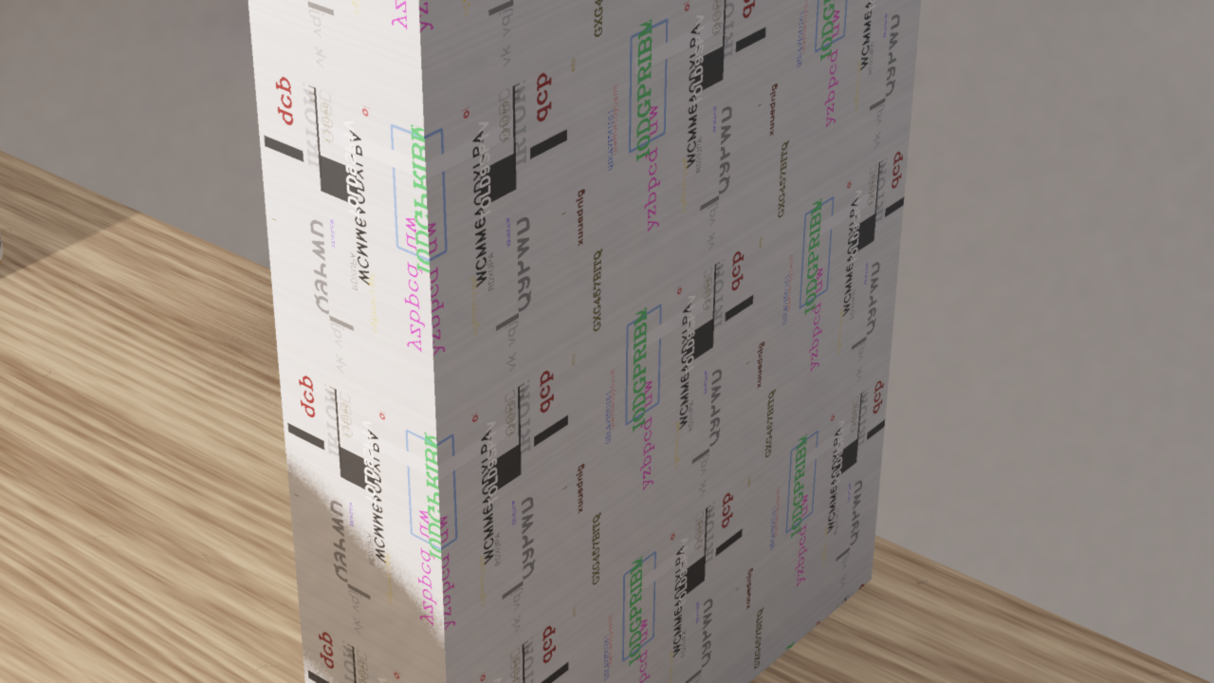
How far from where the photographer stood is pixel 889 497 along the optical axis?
1926mm

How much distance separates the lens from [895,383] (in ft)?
6.849

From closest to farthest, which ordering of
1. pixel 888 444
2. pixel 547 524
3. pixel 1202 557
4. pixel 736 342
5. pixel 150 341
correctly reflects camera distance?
pixel 547 524, pixel 736 342, pixel 150 341, pixel 1202 557, pixel 888 444

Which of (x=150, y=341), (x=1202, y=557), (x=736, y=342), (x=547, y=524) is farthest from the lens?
(x=1202, y=557)

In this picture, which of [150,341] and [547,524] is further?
[150,341]

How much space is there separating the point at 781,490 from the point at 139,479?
253 mm

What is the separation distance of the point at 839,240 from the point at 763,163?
0.058 meters

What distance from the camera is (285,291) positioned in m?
0.532

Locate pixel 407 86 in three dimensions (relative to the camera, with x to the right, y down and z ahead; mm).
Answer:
(-43, -55, 473)

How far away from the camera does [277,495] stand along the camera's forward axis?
77.9cm

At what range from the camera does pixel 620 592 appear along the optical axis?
23.98 inches

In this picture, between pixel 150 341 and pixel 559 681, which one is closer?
pixel 559 681

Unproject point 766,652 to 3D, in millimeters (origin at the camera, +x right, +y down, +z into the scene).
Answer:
(51, 98, 694)

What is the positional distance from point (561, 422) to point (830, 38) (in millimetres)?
133

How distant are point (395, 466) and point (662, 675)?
5.83 inches

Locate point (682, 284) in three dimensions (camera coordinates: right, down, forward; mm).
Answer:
(20, -15, 580)

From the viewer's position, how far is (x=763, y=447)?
0.646m

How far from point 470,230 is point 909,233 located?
1882 millimetres

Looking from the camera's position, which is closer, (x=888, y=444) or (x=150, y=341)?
(x=150, y=341)

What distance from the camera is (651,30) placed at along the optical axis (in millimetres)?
530

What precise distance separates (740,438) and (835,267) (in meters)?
0.058

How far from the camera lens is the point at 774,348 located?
631 millimetres

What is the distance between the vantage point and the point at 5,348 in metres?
0.864
